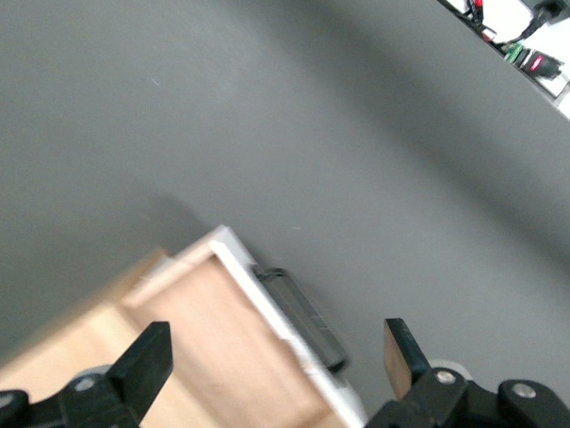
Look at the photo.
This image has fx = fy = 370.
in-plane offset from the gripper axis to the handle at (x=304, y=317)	right 13 mm and down 108 mm
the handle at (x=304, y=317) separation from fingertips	317 mm
